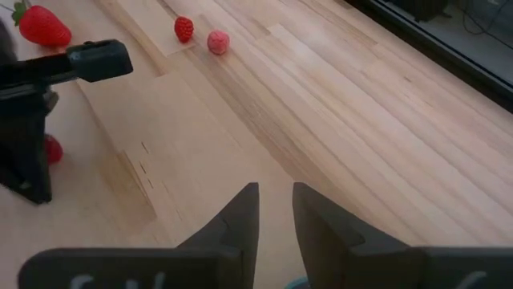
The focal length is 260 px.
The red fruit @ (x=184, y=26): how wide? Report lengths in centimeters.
Around 2.3 centimeters
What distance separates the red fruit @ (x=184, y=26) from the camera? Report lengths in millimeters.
Around 302 millimeters
